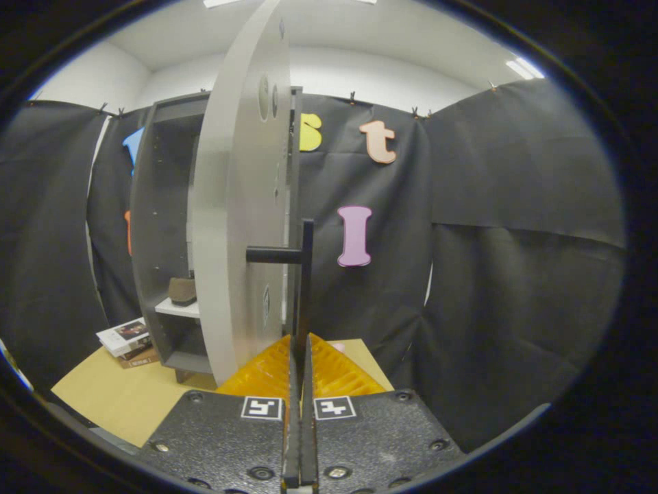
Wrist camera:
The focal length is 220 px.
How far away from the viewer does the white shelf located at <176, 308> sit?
0.463 m.
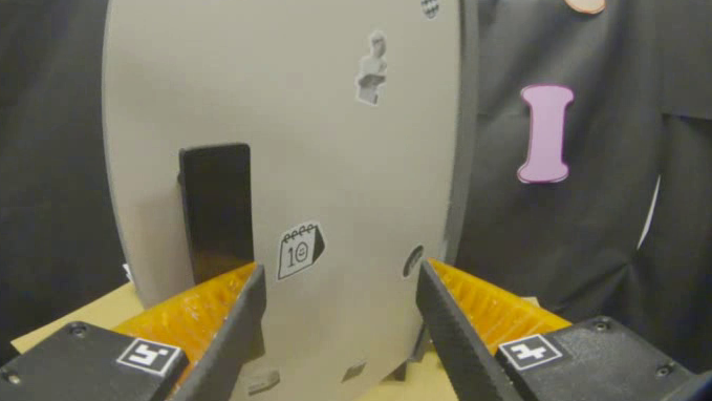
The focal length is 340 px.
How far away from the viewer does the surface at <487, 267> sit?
1.056 m.
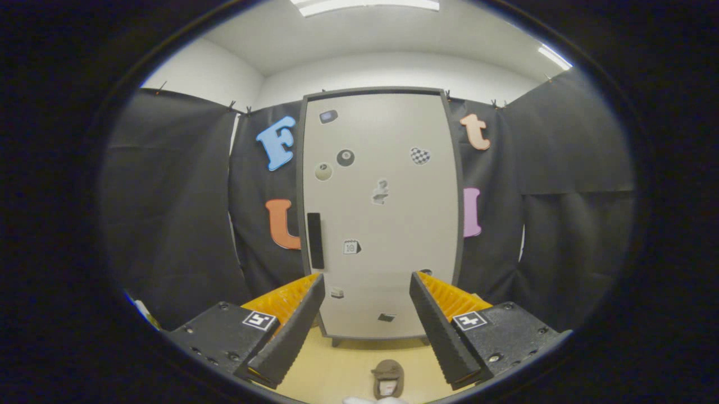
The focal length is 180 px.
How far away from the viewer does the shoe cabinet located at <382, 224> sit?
0.412 m.
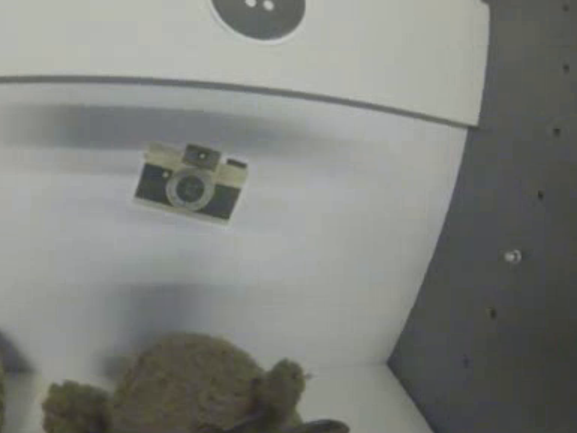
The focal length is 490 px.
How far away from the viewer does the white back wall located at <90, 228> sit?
0.191 m.
